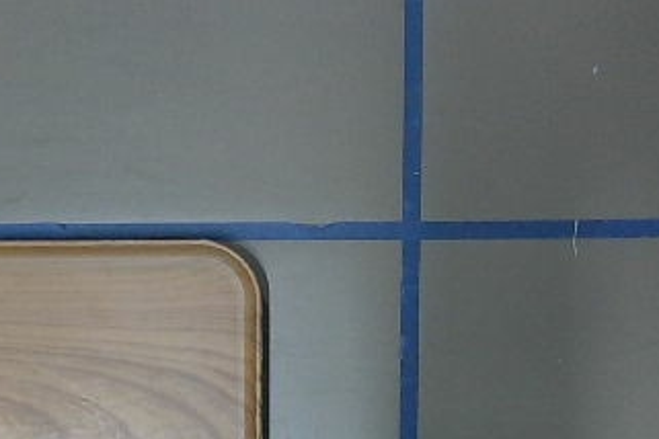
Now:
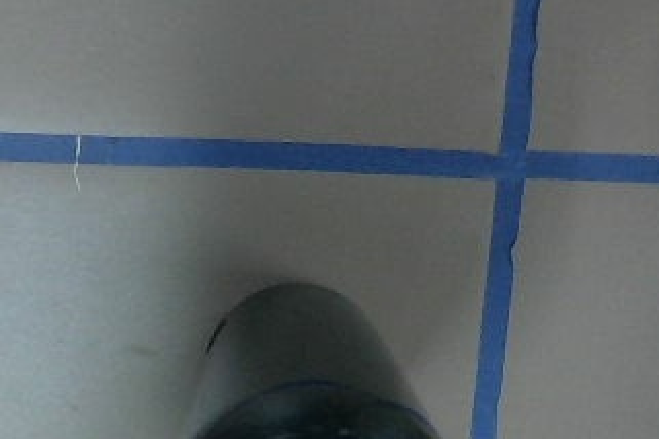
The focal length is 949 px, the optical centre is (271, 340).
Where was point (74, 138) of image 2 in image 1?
[573, 222]
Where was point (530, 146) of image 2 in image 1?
out of view
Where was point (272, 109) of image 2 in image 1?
out of view
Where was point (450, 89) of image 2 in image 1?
out of view
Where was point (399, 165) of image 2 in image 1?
out of view
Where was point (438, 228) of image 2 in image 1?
out of view
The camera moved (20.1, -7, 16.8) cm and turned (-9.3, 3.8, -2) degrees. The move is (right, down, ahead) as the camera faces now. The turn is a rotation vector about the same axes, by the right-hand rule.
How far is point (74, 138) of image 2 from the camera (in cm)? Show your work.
Match in image 1: (573, 222)
Lens distortion: small
Corrected for the turn = (573, 222) rotated by (9.3, -3.8, 2) degrees = (520, 75)
Disparity in x = 520 - 74 = 446 px
Pixels from centre = 520 - 271 = 249 px
Depth = (focal length * move right - pixels from centre * move ahead) / disparity = (949 * 20.1 - 249 * 16.8) / 446 = (19074.9 - 4183.2) / 446 = 14891.7 / 446 = 33.4 cm
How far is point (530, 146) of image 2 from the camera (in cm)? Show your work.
Match in image 1: out of view, so can't triangulate
Estimated depth: about 33.6 cm
